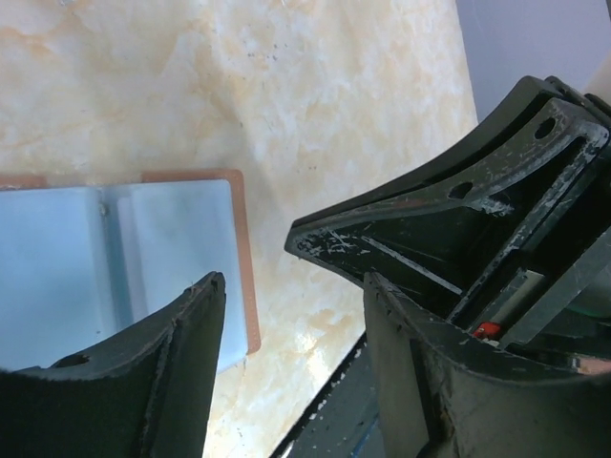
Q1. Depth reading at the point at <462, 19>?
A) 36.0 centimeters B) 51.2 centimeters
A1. B)

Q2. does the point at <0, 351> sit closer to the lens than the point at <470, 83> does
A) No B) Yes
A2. B)

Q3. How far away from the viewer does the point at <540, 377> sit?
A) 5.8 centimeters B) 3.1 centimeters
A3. A)

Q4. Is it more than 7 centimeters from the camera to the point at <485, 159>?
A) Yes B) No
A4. A)

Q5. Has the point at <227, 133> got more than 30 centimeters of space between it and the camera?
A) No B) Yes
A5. A)

